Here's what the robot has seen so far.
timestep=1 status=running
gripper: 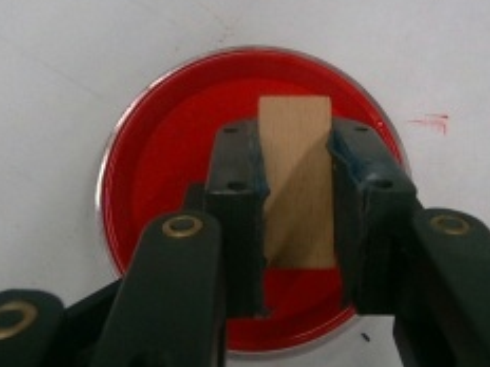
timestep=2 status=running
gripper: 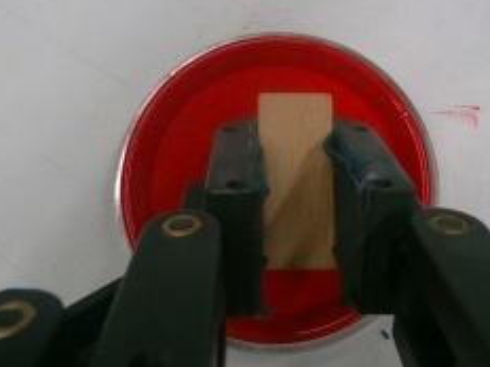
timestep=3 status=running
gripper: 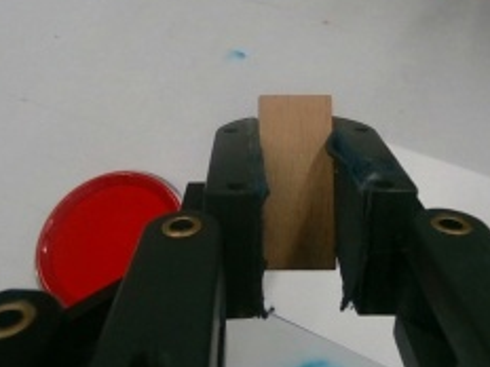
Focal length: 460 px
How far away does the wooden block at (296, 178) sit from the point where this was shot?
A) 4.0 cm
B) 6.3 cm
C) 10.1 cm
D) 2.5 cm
C

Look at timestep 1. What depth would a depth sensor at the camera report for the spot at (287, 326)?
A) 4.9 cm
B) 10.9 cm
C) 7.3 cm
B

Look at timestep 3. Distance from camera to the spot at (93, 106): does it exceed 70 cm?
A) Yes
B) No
B

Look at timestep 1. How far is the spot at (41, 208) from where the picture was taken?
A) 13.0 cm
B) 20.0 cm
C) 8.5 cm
A

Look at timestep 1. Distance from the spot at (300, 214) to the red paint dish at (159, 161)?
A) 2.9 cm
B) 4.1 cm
B

